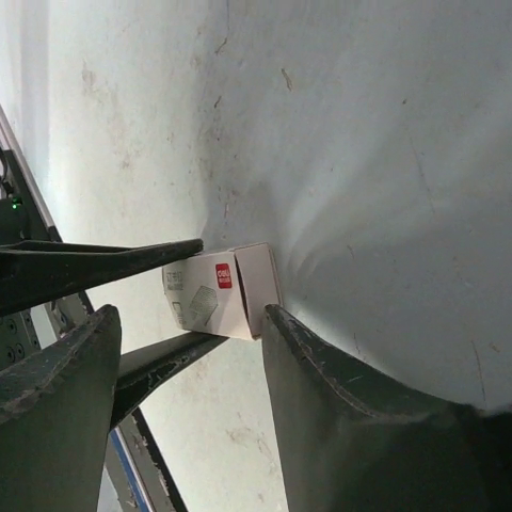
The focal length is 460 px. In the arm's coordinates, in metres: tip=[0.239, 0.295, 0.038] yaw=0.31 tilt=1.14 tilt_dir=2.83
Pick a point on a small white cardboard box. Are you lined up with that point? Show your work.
Small white cardboard box: at (220, 285)
Going straight down, the gripper lands at: (189, 311)
Gap right in the picture: about -0.005 m, ignoring height (the point only appears right of the landing spot because of the viewpoint)
Gap up in the picture: about 0.004 m
Picture right, in the arm's axes = (cos(yaw), sin(yaw)) = (cos(0.31), sin(0.31)) = (0.952, 0.305)
Picture up, in the arm's axes = (-sin(yaw), cos(yaw)) = (-0.305, 0.952)
Move = gap right * picture right + gap up * picture up = -0.005 * (0.952, 0.305) + 0.004 * (-0.305, 0.952) = (-0.006, 0.002) m
New position = tip + move = (0.239, 0.295) + (-0.006, 0.002) = (0.233, 0.297) m
Length of the move = sqrt((-0.006)^2 + 0.002^2) = 0.006 m
Lined up (within 0.02 m)? 0.006 < 0.02, so yes
